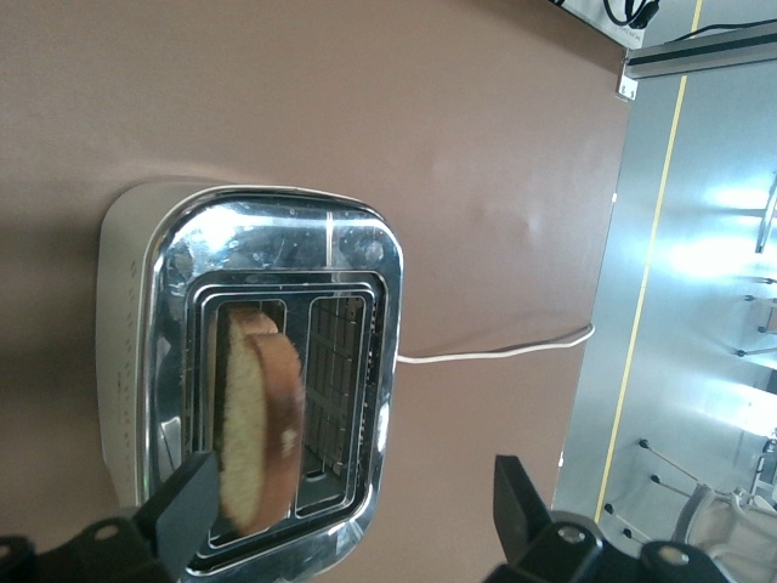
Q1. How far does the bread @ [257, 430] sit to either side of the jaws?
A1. Left: 2.0 inches

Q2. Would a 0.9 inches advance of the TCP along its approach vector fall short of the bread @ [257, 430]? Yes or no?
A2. Yes

